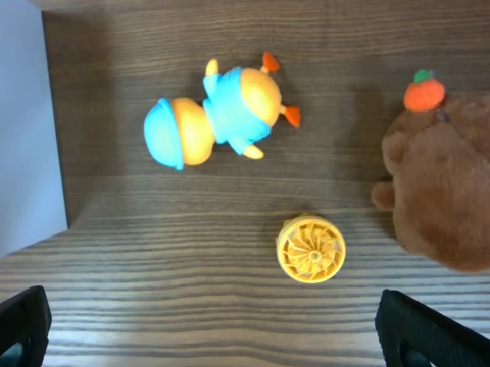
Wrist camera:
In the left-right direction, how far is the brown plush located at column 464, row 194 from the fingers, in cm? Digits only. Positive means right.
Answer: 13.7
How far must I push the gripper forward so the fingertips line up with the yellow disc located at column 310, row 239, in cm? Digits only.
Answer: 13.6
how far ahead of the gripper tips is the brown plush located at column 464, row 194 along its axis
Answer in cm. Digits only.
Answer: 9.2
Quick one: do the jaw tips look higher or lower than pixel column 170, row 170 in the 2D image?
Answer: lower
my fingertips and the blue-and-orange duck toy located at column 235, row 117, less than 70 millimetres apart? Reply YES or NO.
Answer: NO
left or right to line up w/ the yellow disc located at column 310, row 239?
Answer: right
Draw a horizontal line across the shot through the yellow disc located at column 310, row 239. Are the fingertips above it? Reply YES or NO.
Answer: NO
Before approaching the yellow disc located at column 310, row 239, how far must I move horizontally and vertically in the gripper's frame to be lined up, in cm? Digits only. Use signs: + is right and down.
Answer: 7.0, 7.0
